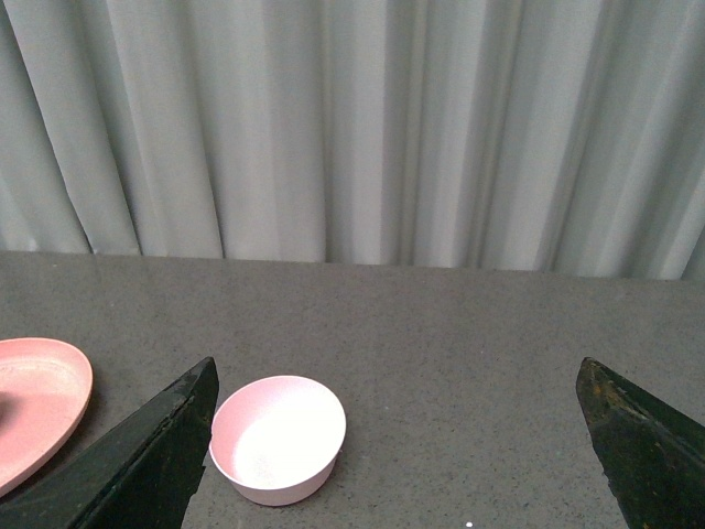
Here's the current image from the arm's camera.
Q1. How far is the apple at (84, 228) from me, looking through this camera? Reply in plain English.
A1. I can't see the apple here.

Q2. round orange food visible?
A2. nope

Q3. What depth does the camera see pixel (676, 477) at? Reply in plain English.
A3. About 72mm from the camera.

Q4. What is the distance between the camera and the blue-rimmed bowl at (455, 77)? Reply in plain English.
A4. There isn't a blue-rimmed bowl in this view.

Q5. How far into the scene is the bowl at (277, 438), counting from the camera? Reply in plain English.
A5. Maybe 437mm.

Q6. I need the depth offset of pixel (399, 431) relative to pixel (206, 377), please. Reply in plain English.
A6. Approximately 352mm.

